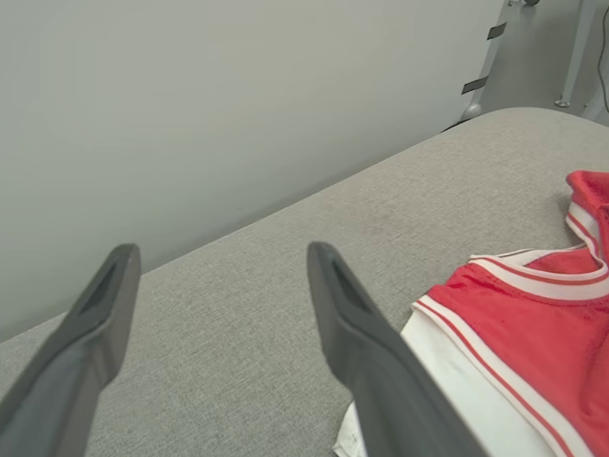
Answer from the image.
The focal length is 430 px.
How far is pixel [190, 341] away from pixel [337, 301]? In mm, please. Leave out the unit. 251
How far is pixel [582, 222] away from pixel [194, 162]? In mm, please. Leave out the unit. 412
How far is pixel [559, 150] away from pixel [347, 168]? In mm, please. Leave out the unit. 300
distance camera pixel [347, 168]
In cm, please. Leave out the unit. 76.2
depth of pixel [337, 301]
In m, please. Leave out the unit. 0.088
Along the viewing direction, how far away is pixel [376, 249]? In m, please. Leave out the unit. 0.403
